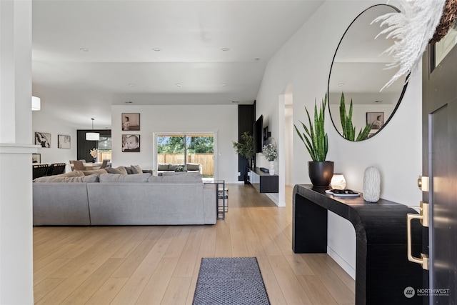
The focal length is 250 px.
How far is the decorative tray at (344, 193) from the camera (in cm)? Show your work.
Endpoints: (325, 192), (360, 194)
Real size: about 27.3 cm
Size in the image = sqrt((360 - 325)^2 + (194 - 192)^2) = 35 px
Depth = focal length * real size / size in the image = 250 * 27.3 / 35 = 195.0 cm
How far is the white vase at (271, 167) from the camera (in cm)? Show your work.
Endpoints: (271, 161), (271, 175)
Real size: about 29.3 cm
Size in the image = 175 - 161 = 14 px
Depth = focal length * real size / size in the image = 250 * 29.3 / 14 = 523.2 cm
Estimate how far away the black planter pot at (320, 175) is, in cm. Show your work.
Endpoints: (320, 161), (320, 187)
Real size: about 25.5 cm
Size in the image = 187 - 161 = 26 px
Depth = focal length * real size / size in the image = 250 * 25.5 / 26 = 245.2 cm
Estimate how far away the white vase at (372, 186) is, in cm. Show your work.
Endpoints: (372, 166), (371, 202)
Real size: about 25.5 cm
Size in the image = sqrt((372 - 371)^2 + (202 - 166)^2) = 36 px
Depth = focal length * real size / size in the image = 250 * 25.5 / 36 = 177.1 cm
